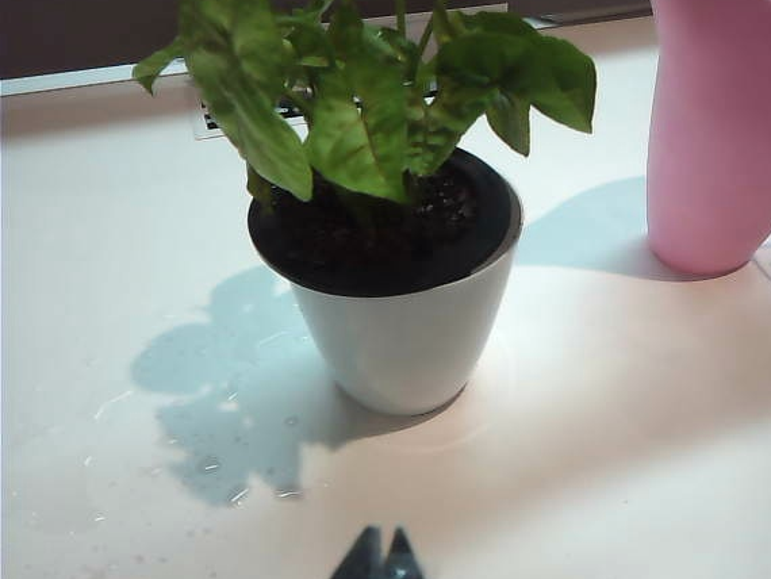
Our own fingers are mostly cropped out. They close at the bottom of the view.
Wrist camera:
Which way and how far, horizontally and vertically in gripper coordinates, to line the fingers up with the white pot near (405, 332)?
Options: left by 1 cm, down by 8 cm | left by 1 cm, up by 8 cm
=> left by 1 cm, down by 8 cm
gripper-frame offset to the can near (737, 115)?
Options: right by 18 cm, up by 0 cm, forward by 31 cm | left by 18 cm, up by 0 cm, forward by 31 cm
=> right by 18 cm, up by 0 cm, forward by 31 cm
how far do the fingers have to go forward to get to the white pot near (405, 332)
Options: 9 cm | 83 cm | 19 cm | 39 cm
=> 19 cm
